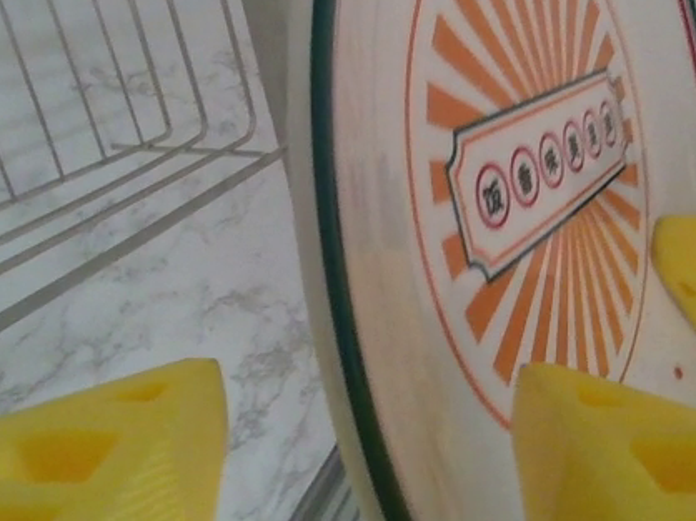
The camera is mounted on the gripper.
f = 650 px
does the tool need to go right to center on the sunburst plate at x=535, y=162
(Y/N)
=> Y
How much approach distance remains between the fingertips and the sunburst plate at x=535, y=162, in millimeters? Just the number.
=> 51
